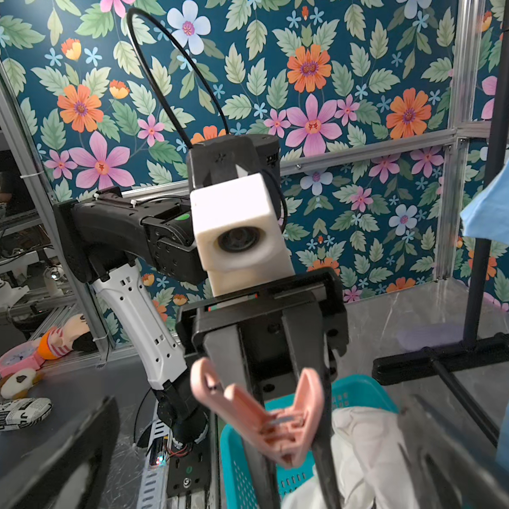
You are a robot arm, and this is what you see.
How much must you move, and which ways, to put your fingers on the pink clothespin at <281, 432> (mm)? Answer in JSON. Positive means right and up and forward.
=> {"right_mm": 11, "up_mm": -16, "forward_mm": 4}
